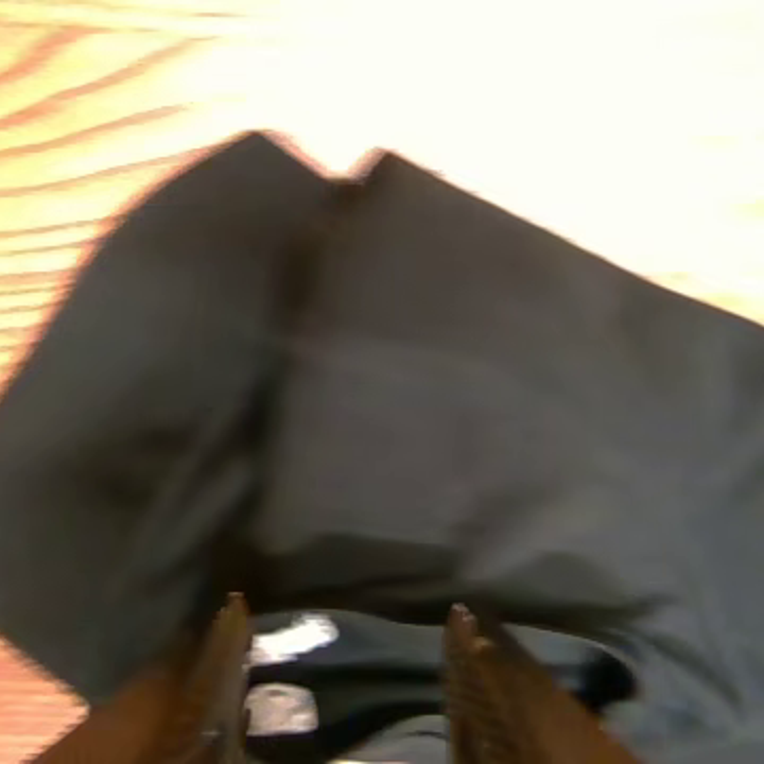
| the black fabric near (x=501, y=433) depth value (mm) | 174 |
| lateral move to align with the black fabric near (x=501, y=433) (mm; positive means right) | 39 |
